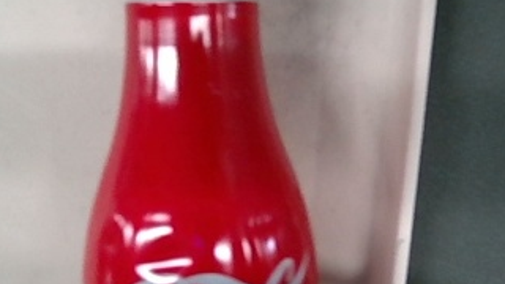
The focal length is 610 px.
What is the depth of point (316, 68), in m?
0.16
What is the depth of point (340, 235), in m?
0.17
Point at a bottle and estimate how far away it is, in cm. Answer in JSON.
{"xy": [201, 276], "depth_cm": 11.6}
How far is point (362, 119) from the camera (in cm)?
16.0
